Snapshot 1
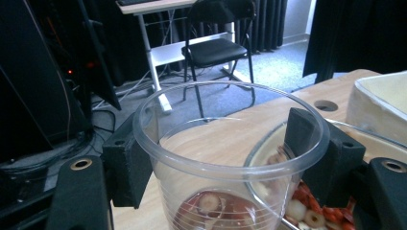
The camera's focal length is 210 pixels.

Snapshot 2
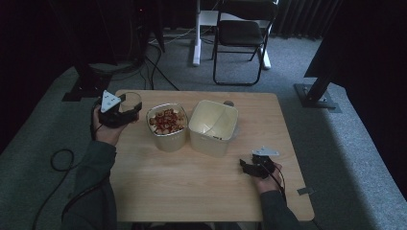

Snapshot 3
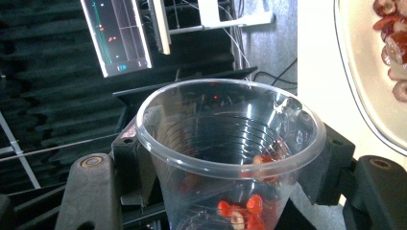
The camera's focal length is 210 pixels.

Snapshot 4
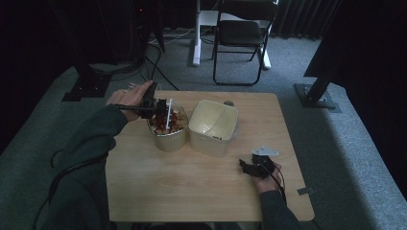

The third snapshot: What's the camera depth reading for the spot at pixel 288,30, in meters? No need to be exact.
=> 1.3 m
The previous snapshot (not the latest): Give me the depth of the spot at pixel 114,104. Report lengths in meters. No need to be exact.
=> 2.0 m
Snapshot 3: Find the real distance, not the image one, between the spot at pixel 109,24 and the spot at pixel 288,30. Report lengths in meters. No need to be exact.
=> 1.2 m
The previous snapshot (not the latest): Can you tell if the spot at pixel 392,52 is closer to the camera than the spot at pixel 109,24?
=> Yes
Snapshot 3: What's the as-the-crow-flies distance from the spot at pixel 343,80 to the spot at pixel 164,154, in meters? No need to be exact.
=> 0.3 m
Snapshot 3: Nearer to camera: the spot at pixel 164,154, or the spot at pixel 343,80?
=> The spot at pixel 164,154
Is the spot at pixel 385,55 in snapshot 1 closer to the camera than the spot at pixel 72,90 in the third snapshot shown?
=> Yes
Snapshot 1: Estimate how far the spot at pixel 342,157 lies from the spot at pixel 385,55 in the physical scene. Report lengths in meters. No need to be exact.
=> 1.7 m
